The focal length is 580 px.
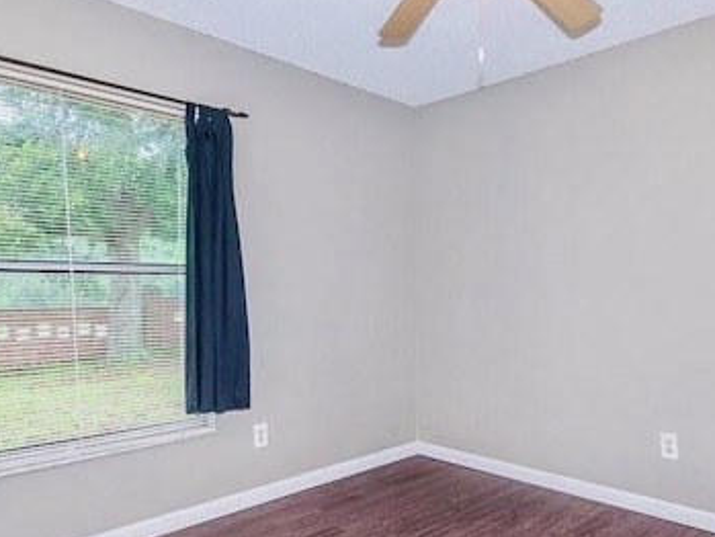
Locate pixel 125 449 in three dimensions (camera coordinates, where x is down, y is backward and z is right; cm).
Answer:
(84, -273, -104)

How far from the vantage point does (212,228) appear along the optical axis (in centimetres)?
296

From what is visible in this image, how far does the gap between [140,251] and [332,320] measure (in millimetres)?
1204

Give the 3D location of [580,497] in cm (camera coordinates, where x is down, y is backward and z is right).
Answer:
(126, -303, 124)

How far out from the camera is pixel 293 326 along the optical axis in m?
3.38

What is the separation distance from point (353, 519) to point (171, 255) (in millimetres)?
1595

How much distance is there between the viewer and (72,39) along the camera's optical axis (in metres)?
2.68

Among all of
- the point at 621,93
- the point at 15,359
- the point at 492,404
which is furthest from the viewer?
the point at 492,404

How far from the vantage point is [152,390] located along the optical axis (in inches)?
112

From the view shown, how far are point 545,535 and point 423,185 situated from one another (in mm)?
2361

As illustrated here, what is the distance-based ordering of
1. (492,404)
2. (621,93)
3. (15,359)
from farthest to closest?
(492,404) → (621,93) → (15,359)

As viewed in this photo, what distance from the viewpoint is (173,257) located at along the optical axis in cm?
294

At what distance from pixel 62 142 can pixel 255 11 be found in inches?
40.7

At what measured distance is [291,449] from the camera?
10.9 ft

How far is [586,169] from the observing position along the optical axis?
122 inches

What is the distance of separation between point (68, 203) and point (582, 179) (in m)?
2.52

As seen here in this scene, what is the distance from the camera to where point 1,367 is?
2429 millimetres

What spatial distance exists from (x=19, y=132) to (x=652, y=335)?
2.99 m

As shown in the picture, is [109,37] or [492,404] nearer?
[109,37]

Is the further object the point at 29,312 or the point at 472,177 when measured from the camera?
the point at 472,177

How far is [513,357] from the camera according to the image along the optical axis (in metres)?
3.44

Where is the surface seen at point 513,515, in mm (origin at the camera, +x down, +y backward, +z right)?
(1272, -2852, 806)

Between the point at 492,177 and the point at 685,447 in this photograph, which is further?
the point at 492,177
